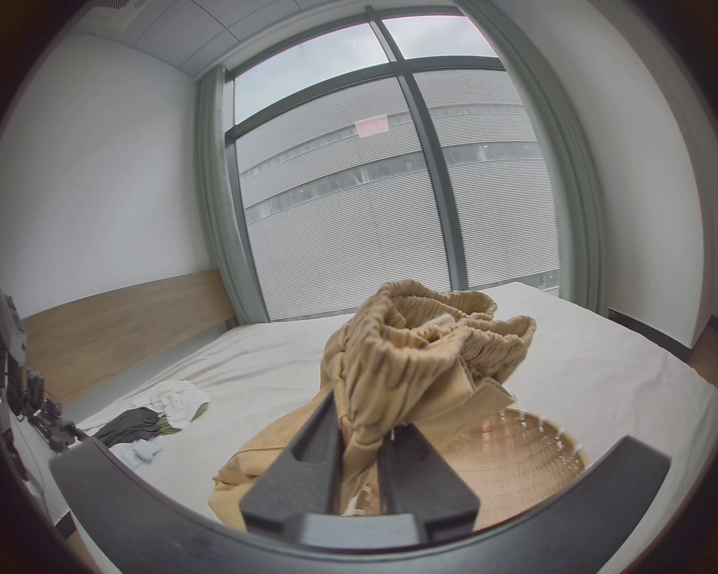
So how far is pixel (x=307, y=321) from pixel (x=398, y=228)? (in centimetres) Straight line: 79.9 centimetres.
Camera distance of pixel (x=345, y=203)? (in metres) That's 1.172 metres.
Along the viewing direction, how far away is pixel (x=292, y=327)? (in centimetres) Estimated at 110.2 centimetres.
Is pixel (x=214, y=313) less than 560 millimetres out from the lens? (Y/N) N
